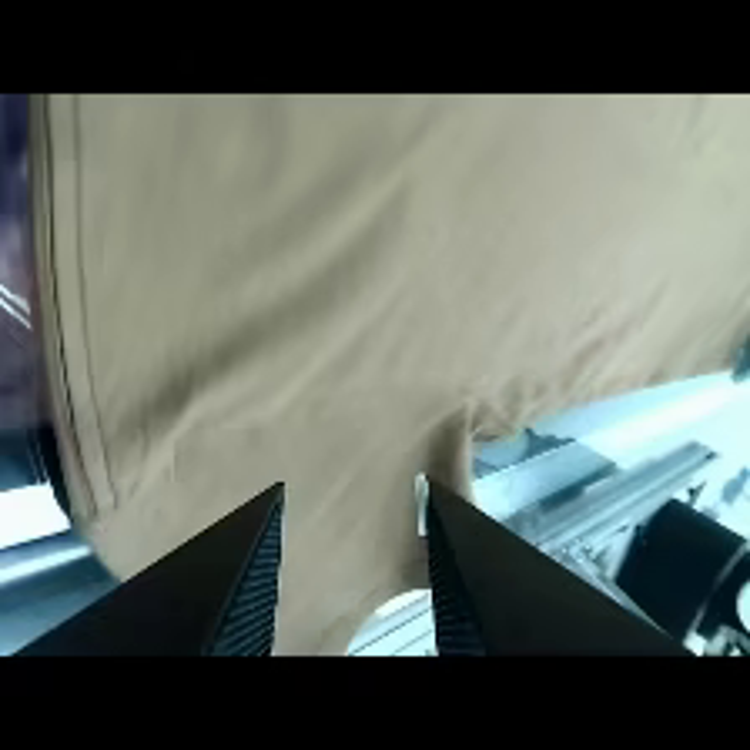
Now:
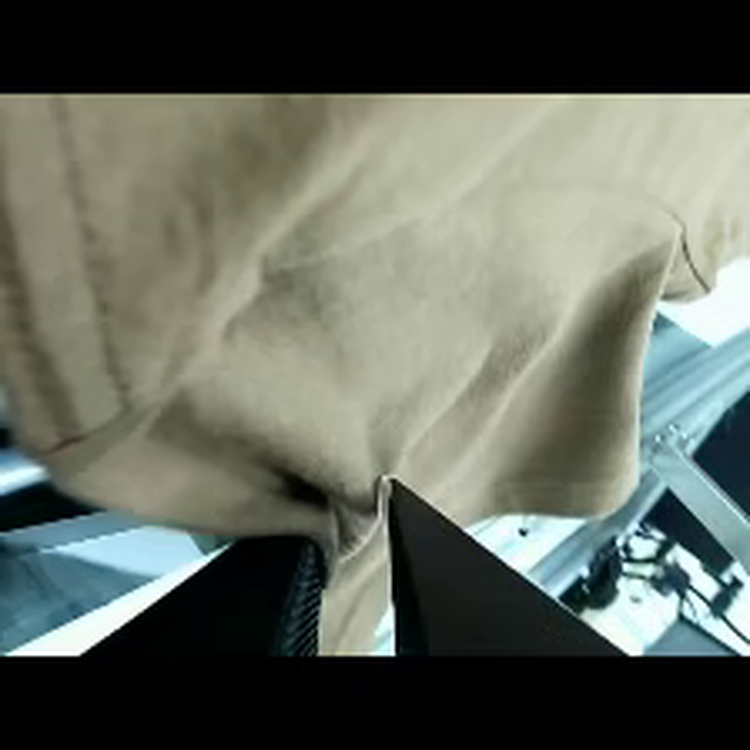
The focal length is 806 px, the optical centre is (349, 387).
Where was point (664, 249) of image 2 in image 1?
[463, 412]
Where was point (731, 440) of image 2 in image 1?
[635, 551]
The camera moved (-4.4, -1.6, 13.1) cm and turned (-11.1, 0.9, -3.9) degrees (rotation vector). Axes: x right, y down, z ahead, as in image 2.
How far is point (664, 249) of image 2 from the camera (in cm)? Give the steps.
Same point in image 1: (463, 412)
Lens distortion: small
Corrected for the turn = (463, 412) rotated by (11.1, -0.9, 3.9) degrees = (455, 262)
Shift in x = 455 − 664 = -209 px
Pixels from centre = 455 − 349 = 106 px
Depth = (focal length × move right − pixels from centre × move ahead) ÷ shift = (806 × (-4.4) − 106 × 13.1) ÷ (-209) = (-3546.4 − 1388.6) ÷ (-209) = -4935 ÷ (-209) = 23.6 cm
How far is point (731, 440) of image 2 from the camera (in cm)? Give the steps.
Same point in image 1: (635, 551)
Lens distortion: small
Corrected for the turn = (635, 551) rotated by (11.1, -0.9, 3.9) degrees = (608, 410)
Shift in x = 608 − 731 = -123 px
Pixels from centre = 608 − 349 = 259 px
Depth = (focal length × move right − pixels from centre × move ahead) ÷ shift = (806 × (-4.4) − 259 × 13.1) ÷ (-123) = (-3546.4 − 3392.9) ÷ (-123) = -6939.3 ÷ (-123) = 56.4 cm
